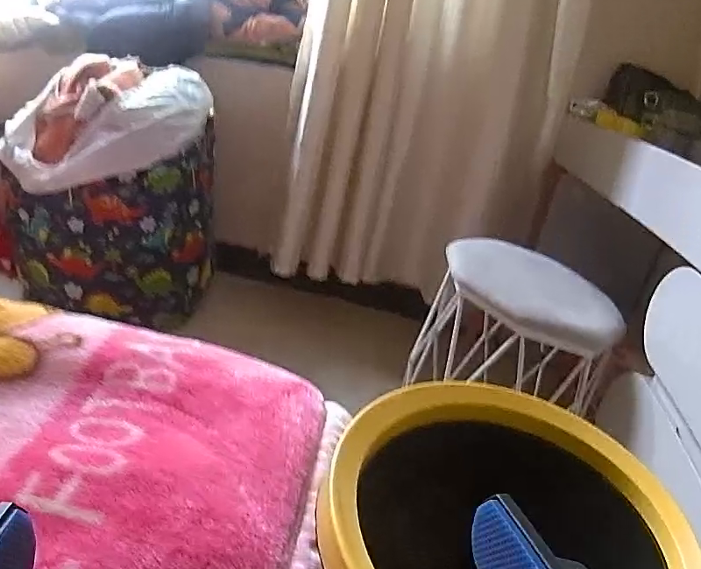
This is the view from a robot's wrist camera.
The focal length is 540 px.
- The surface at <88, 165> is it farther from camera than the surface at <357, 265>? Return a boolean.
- false
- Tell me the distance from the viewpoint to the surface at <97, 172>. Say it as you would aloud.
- forty inches
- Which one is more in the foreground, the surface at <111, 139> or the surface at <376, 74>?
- the surface at <111, 139>
